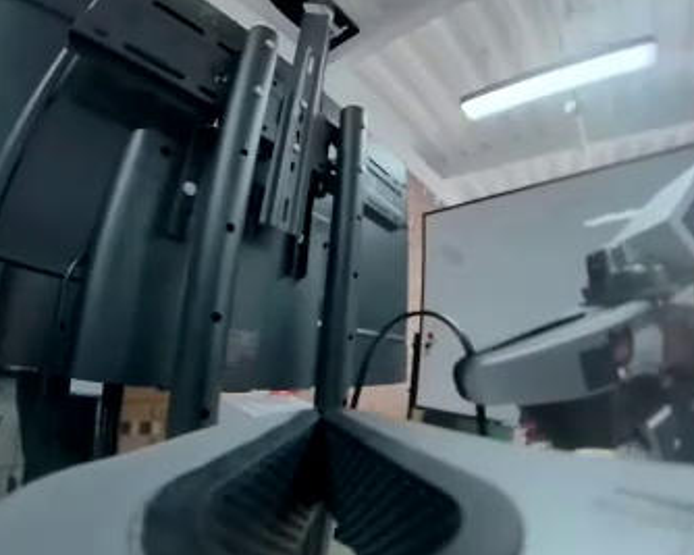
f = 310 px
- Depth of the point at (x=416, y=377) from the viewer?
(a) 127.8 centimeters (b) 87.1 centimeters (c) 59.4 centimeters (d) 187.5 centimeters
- a
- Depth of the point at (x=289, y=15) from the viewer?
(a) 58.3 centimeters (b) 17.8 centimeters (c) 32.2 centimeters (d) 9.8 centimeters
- a
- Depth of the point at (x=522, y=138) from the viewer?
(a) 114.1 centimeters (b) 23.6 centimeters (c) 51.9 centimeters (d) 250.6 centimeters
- d
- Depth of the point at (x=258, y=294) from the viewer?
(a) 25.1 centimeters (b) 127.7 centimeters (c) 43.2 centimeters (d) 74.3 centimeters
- c
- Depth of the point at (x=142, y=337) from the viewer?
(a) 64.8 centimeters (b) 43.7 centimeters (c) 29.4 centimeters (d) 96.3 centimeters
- c
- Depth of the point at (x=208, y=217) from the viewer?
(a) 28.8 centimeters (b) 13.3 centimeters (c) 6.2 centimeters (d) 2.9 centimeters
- a
